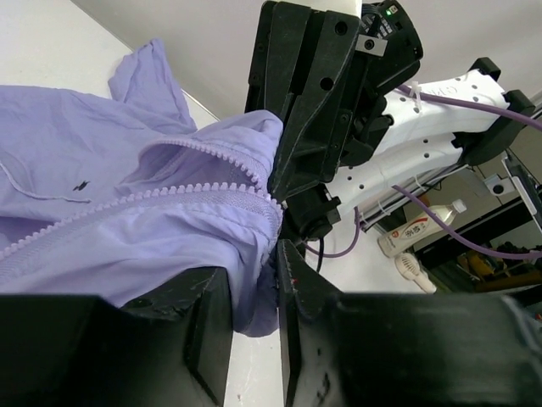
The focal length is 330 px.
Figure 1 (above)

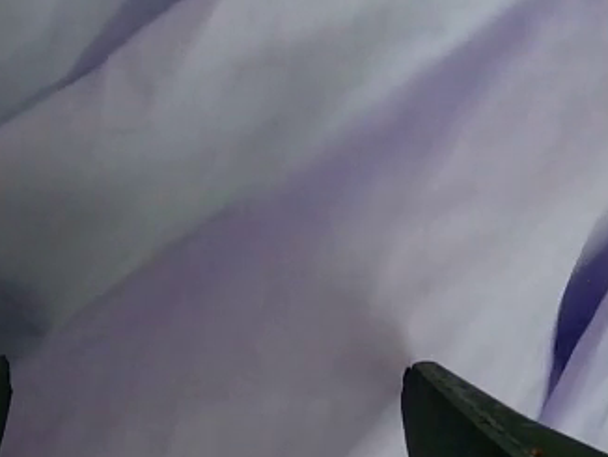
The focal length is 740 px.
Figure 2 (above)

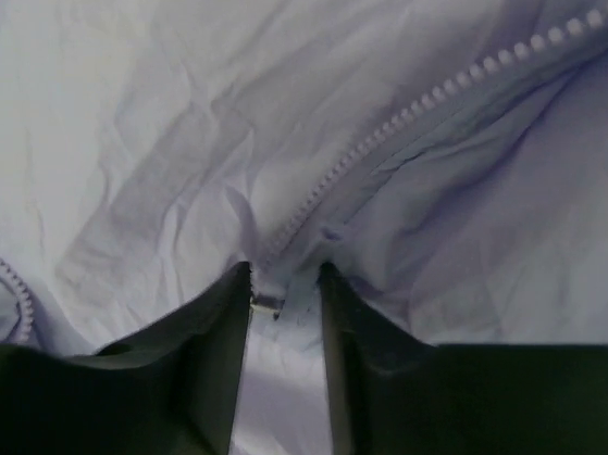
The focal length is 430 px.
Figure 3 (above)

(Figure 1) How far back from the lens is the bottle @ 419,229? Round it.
82 cm
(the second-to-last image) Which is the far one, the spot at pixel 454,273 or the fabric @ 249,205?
The spot at pixel 454,273
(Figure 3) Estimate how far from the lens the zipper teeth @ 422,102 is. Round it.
11 cm
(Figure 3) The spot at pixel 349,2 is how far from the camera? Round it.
10 cm
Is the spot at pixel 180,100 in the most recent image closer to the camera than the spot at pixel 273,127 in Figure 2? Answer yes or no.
Yes
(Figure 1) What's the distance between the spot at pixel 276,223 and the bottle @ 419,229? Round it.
78 cm
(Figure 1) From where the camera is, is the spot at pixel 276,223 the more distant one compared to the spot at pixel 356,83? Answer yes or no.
No
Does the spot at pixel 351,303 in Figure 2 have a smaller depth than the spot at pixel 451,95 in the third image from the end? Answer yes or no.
Yes
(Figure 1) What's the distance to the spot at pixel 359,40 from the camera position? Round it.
21 cm
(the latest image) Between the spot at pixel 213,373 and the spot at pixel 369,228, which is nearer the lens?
The spot at pixel 213,373
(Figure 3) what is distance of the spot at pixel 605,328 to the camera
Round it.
13 cm
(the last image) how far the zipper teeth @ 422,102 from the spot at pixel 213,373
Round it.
8 cm
